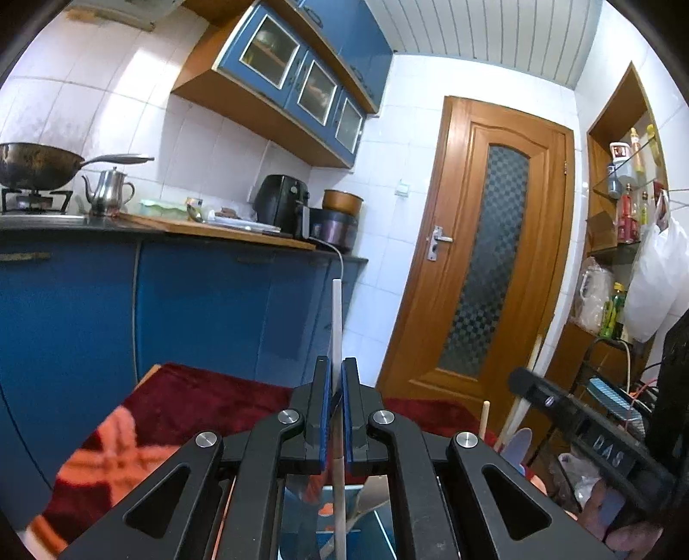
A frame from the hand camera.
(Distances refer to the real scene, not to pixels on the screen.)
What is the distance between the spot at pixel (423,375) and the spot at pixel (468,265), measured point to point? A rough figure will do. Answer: They're about 2 feet apart.
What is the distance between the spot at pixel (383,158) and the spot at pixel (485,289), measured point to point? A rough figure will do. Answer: They're about 3 feet apart.
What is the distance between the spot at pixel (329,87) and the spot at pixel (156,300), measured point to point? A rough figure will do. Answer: They're about 4 feet apart.
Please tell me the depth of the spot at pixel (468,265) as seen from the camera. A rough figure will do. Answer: Depth: 4 feet.
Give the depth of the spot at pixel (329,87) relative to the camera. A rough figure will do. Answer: Roughly 3 feet from the viewpoint.
